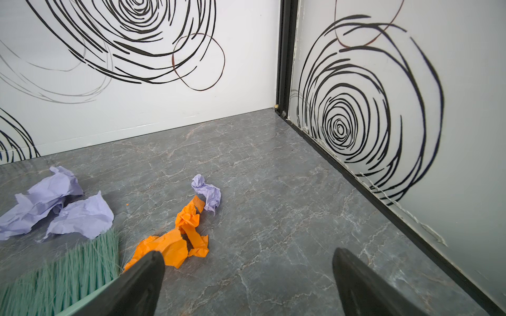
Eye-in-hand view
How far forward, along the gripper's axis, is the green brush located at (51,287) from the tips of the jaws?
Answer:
That'd be 4.8 cm.
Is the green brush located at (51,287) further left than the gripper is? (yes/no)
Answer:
Yes.
